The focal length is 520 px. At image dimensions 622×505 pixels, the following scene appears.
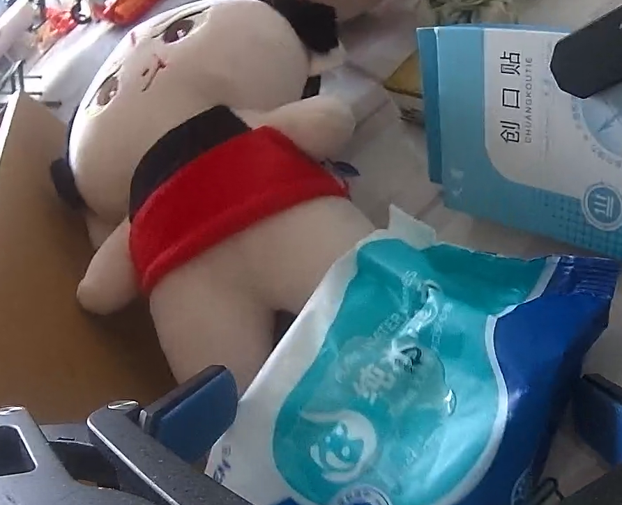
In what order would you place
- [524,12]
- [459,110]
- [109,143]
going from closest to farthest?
[459,110] < [109,143] < [524,12]

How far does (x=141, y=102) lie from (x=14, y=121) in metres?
0.135

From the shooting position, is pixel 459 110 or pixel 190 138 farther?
pixel 190 138

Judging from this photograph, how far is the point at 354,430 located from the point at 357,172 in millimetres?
156

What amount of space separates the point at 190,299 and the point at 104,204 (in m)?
0.076

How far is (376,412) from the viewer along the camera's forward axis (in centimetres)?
11.8

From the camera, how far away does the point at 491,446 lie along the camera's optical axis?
10.4cm

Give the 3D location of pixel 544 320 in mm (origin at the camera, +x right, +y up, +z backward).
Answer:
(53, -16, -112)

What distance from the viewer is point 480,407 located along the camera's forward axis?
4.28 inches

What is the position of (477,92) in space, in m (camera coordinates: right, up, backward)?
(0.053, 0.053, -0.160)

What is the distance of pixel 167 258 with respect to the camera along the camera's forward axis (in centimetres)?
19.3

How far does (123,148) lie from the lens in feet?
0.710

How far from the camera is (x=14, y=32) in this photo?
2093mm

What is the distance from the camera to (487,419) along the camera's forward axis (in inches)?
4.20

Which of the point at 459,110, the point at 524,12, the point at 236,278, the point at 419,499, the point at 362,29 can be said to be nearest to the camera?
the point at 419,499

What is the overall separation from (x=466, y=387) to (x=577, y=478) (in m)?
0.053

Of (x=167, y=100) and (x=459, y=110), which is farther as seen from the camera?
(x=167, y=100)

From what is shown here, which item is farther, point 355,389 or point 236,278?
point 236,278

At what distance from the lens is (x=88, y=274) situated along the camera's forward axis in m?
0.214

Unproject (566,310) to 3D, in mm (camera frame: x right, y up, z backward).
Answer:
(59, -14, -112)

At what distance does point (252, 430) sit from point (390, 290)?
0.051 meters

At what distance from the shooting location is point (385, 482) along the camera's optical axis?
0.112 m

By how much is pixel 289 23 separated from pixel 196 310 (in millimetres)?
145
